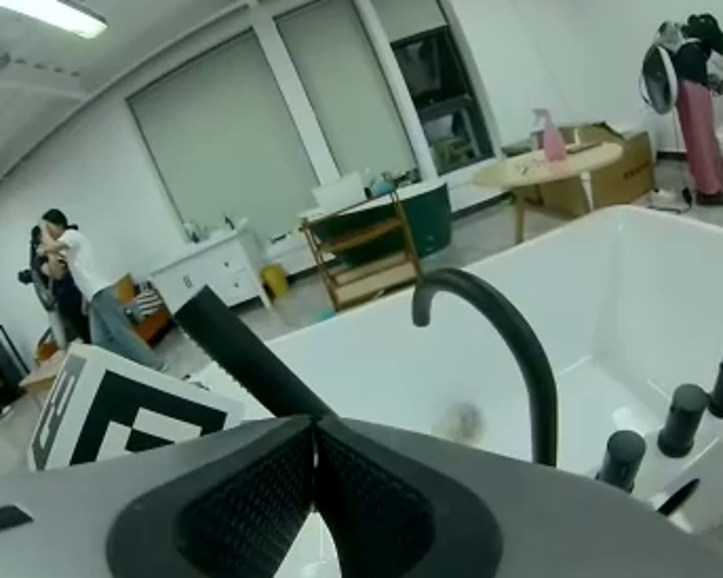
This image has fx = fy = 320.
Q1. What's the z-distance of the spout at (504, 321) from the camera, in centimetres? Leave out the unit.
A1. 25

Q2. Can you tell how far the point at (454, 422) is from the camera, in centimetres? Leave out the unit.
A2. 91

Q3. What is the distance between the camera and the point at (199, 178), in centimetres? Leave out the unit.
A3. 285

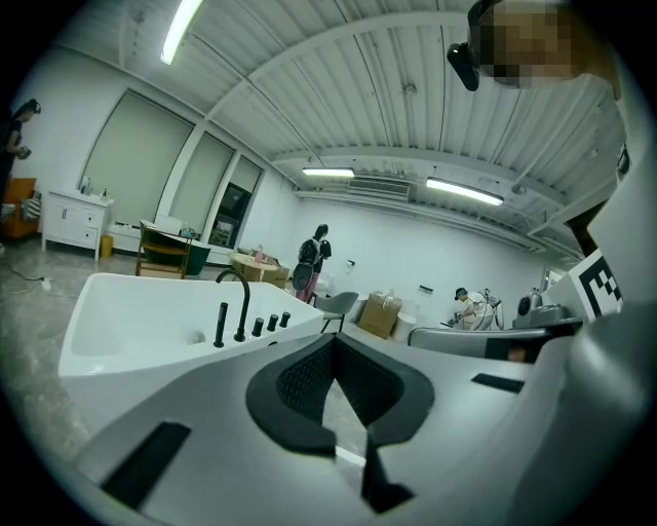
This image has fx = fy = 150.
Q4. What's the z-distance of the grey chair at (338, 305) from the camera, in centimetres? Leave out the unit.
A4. 151

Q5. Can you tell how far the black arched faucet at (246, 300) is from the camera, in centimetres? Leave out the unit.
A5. 61

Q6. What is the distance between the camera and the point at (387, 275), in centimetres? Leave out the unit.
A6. 333

